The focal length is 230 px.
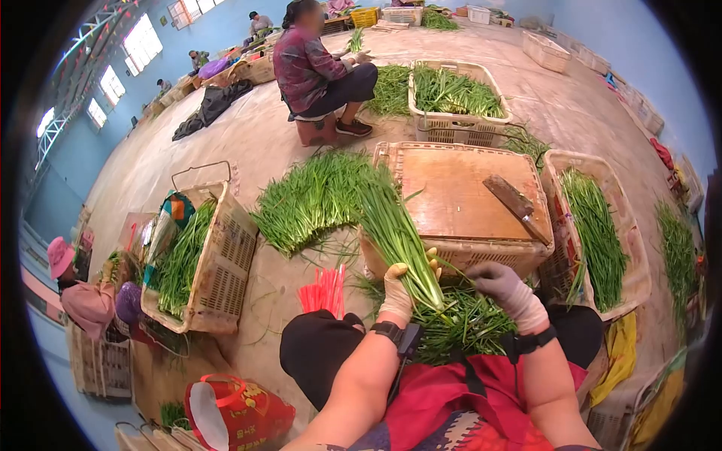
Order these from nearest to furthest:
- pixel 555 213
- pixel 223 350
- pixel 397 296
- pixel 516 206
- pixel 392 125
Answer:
pixel 397 296 < pixel 516 206 < pixel 555 213 < pixel 223 350 < pixel 392 125

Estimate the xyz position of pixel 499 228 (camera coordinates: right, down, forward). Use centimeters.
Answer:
(34.6, 0.2, 56.0)

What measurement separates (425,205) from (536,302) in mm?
391

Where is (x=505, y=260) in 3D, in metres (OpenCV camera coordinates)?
(0.393, 0.097, 0.596)

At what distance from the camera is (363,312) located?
87.8cm

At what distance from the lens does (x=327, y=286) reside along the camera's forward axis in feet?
3.104

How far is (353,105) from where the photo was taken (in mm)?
1197

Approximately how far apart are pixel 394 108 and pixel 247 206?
1161 millimetres

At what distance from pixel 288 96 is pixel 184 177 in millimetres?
1182

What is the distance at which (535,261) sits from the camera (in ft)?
1.888

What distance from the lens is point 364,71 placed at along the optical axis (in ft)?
3.424

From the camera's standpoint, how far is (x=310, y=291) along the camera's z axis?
92.3 cm

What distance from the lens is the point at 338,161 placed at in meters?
1.253

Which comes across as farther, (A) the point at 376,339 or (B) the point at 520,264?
(B) the point at 520,264

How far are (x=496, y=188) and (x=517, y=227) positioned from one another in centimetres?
13.9

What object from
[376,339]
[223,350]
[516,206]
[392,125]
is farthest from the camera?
[392,125]

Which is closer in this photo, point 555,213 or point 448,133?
point 555,213

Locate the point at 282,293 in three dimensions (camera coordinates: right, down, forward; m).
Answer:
(-0.407, 0.300, 0.974)

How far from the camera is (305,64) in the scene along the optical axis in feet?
2.981

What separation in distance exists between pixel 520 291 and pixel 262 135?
1866mm

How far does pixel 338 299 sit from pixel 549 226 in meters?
0.830

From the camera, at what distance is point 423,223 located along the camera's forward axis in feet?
1.981

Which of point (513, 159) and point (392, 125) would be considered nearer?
point (513, 159)
